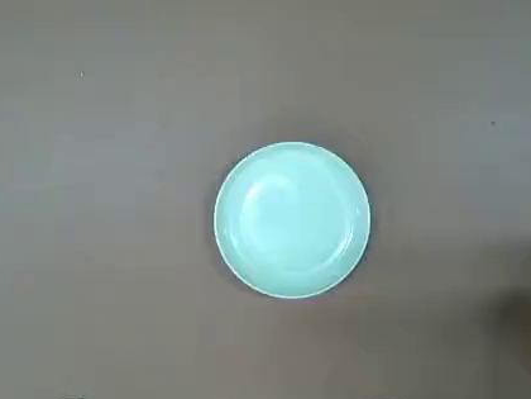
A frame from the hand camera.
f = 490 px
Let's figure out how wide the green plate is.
200 millimeters
